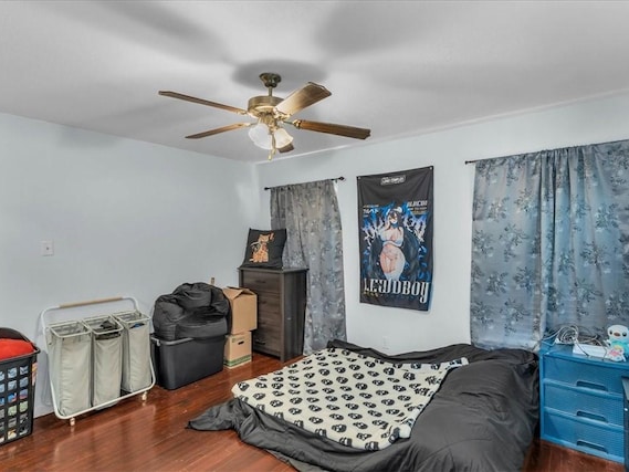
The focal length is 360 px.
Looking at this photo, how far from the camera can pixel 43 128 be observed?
3.04 metres

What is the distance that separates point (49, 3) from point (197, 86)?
0.86 meters

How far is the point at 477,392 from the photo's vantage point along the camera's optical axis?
224 centimetres

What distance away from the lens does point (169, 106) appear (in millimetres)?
2692

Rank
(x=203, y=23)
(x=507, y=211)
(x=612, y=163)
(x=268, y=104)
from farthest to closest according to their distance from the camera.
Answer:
(x=507, y=211) → (x=612, y=163) → (x=268, y=104) → (x=203, y=23)

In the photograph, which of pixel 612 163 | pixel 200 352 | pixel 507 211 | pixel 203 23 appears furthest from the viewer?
pixel 200 352

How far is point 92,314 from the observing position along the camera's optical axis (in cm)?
333

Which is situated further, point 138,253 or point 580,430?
point 138,253

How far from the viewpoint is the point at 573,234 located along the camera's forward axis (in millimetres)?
2477

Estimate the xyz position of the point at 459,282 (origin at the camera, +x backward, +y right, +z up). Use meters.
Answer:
(-3.08, 1.26, -0.40)

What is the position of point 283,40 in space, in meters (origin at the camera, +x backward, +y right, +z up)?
(-1.76, -0.15, 0.95)

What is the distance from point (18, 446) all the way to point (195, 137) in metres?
2.37

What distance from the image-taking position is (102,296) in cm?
339

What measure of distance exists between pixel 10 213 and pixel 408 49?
3.10 metres

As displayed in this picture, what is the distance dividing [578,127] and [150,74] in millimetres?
2881

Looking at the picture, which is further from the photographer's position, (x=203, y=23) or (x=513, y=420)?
(x=513, y=420)

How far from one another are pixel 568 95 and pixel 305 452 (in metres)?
2.91

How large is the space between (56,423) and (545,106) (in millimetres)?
4343

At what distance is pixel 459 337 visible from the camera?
309 centimetres

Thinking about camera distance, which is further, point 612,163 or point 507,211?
point 507,211

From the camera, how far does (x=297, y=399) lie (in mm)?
2603

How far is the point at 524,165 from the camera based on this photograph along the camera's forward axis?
2705 mm

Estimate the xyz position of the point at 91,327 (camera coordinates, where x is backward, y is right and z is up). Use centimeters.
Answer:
(-304, -183, -75)
